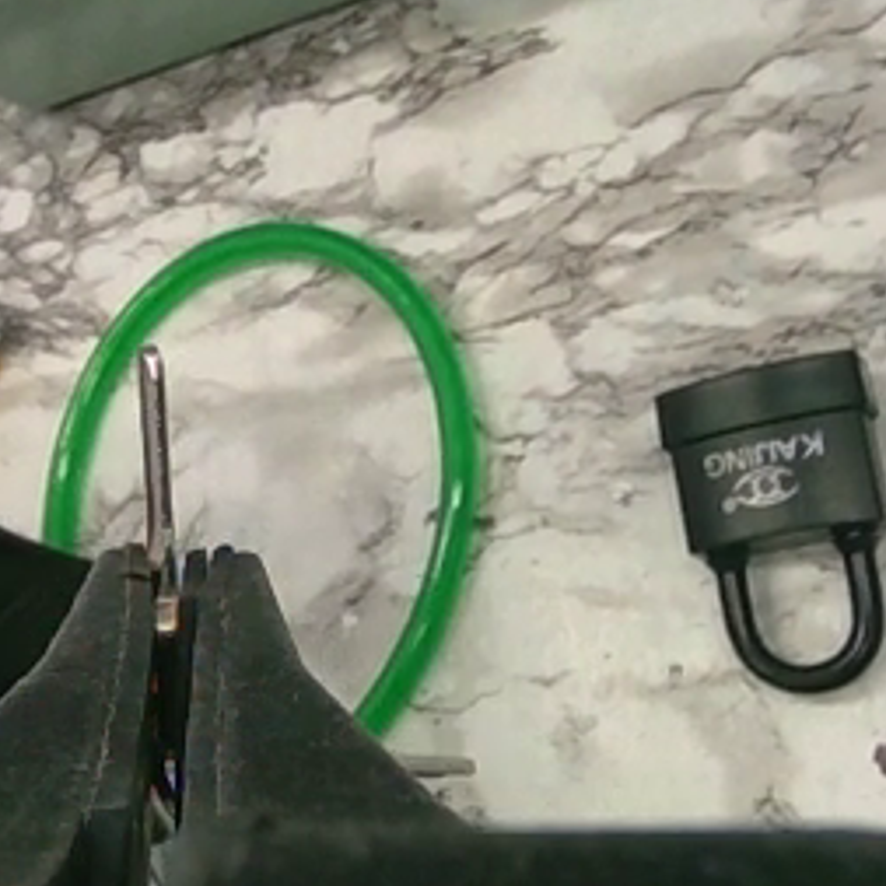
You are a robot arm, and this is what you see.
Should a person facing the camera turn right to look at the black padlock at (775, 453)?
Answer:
no
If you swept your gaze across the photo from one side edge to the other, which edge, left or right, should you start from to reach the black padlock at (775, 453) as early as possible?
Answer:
right
